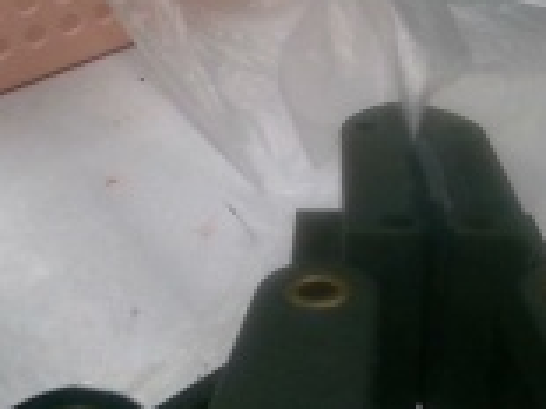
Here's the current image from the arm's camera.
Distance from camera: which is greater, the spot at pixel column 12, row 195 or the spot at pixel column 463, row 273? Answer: the spot at pixel column 12, row 195
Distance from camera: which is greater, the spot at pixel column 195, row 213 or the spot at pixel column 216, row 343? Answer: the spot at pixel column 195, row 213
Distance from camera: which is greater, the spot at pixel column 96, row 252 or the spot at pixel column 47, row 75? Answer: the spot at pixel column 47, row 75
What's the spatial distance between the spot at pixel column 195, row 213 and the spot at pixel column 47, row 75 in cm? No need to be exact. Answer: 11 cm
